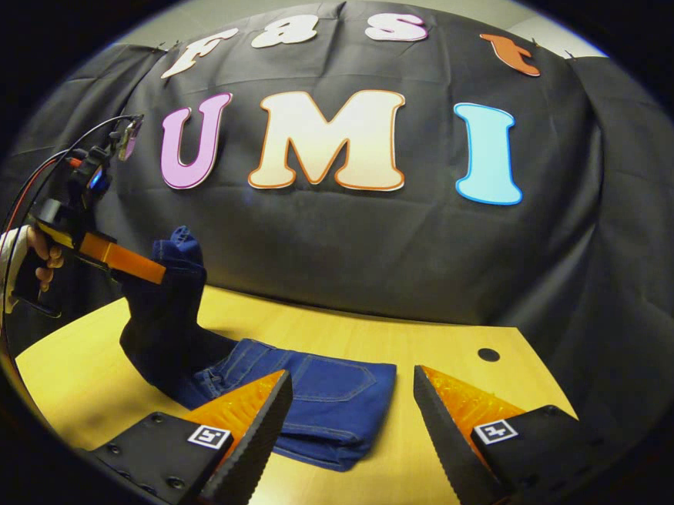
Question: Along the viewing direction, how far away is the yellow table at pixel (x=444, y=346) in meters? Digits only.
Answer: 0.490

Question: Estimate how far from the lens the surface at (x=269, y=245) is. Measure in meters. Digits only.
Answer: 0.646

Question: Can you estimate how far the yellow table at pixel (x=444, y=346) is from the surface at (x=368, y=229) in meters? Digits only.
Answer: 0.365

